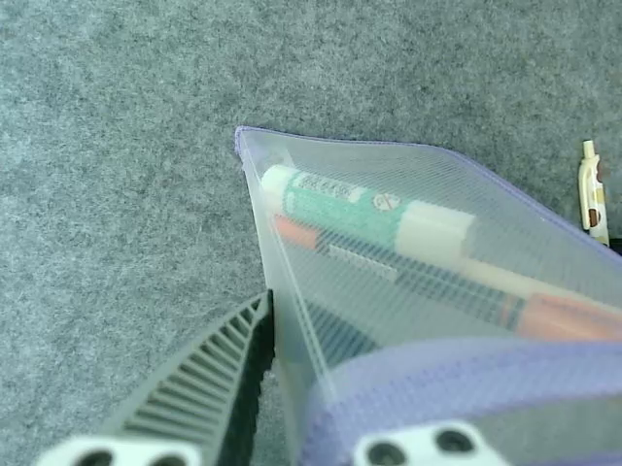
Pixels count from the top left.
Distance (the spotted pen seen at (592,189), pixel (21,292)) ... 14.0 inches.
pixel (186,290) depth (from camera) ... 10.1 inches.
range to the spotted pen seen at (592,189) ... 11.6 inches.
